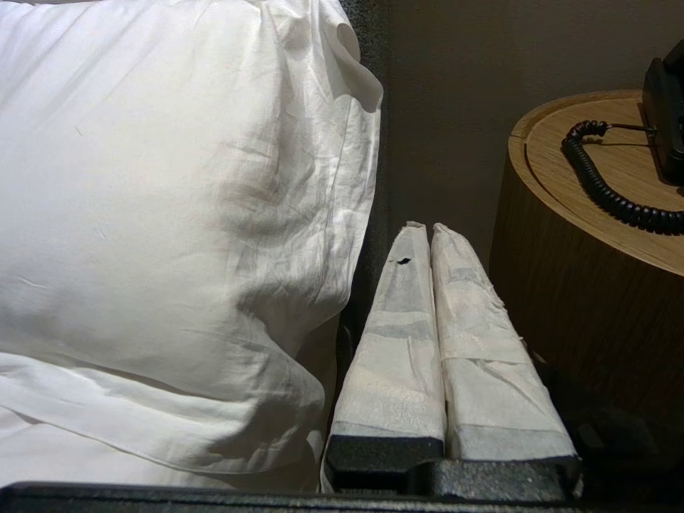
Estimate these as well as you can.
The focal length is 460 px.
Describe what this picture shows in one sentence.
A gripper with two fingers wrapped in pale tape points down between a white pillow on a bed and a round wooden table holding a black corded phone.

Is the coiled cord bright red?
No, it's black.

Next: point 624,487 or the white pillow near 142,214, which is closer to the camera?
the white pillow near 142,214

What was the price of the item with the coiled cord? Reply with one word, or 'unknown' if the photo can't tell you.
Unknown

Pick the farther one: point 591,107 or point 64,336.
point 591,107

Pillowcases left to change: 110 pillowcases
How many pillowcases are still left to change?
110 pillowcases

